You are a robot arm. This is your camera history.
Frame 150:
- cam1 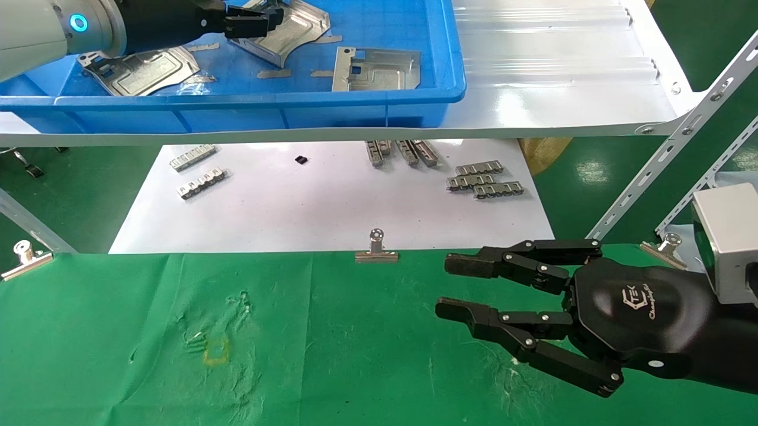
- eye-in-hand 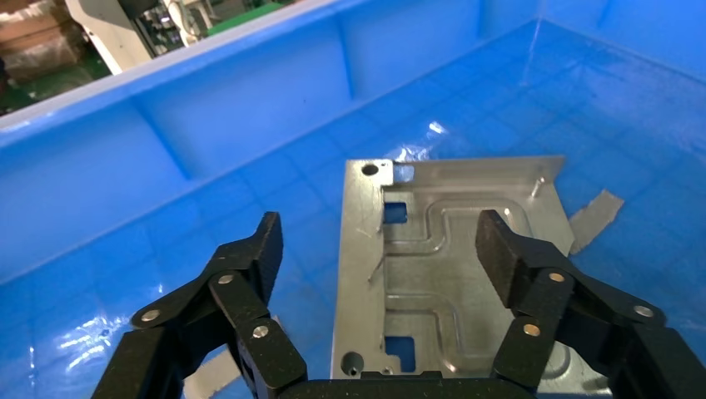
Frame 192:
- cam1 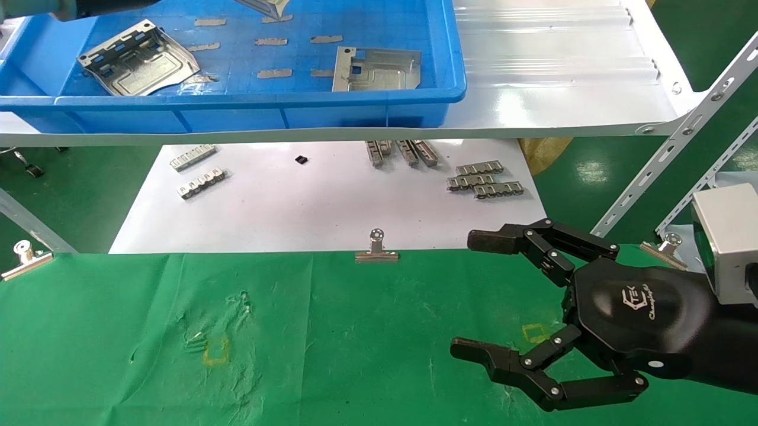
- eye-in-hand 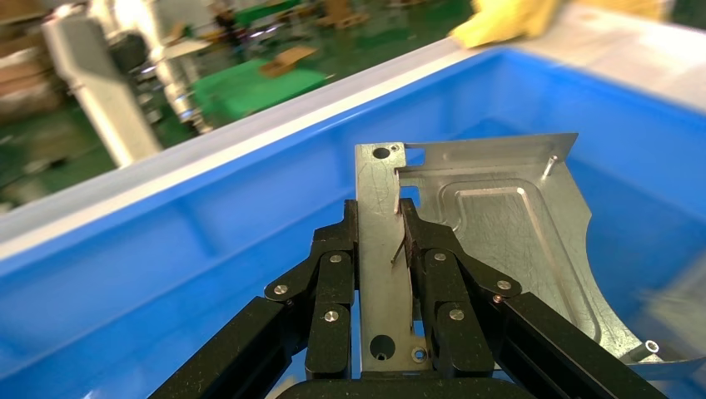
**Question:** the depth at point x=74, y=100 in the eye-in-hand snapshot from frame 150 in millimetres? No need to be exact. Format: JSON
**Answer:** {"result_mm": 183}

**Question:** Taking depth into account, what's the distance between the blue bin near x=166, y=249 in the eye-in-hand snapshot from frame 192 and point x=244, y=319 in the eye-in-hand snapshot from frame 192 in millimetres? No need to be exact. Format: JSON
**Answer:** {"result_mm": 192}

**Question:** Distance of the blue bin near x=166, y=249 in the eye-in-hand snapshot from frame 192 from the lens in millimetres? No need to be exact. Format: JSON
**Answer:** {"result_mm": 257}

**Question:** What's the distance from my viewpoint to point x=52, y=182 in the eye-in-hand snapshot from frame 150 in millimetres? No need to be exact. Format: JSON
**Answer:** {"result_mm": 197}

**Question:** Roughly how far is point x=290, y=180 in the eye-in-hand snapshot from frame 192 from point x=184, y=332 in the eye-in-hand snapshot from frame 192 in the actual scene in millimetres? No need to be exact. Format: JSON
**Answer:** {"result_mm": 132}

